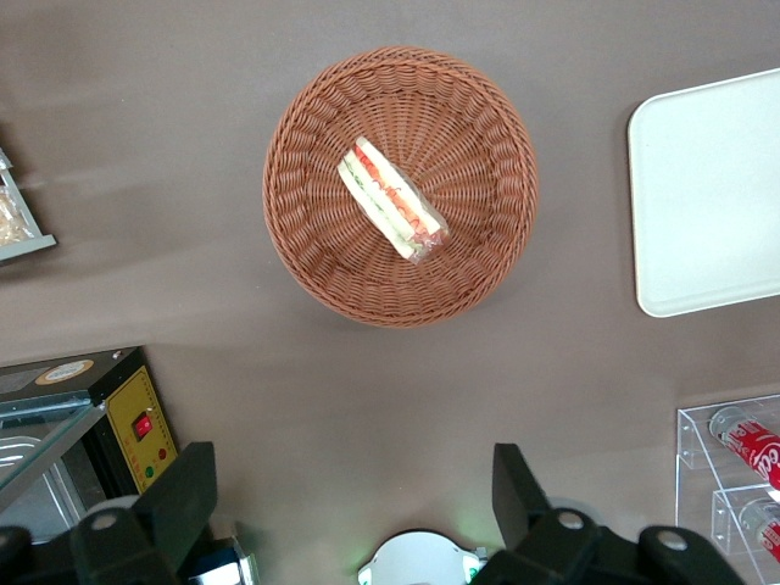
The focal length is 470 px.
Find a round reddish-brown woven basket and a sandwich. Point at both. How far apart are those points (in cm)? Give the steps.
Round reddish-brown woven basket: pixel (306, 256), depth ≈ 54.6 cm
Sandwich: pixel (390, 199), depth ≈ 46.3 cm
Offset across the image ≈ 10.9 cm
Depth offset = 54.6 - 46.3 = 8.3 cm
Straight-line distance = √(offset across the image² + depth offset²) = √(10.9² + 8.3²) = 13.7 cm
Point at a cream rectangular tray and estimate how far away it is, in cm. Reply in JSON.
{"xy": [713, 196], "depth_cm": 55.7}
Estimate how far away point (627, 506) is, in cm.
70.1
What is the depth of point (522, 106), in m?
0.53
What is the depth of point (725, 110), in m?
0.53
